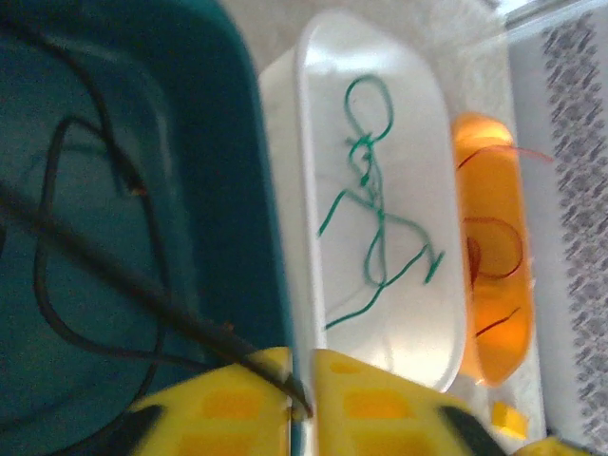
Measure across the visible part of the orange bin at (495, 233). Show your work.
Actual size ≈ 24.6 cm
Opposite edges: (489, 119), (498, 383)
Apparent size = √((498 - 489)² + (383 - 119)²) = 264 px
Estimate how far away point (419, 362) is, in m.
0.283
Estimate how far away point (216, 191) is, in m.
0.185
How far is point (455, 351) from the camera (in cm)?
28.0
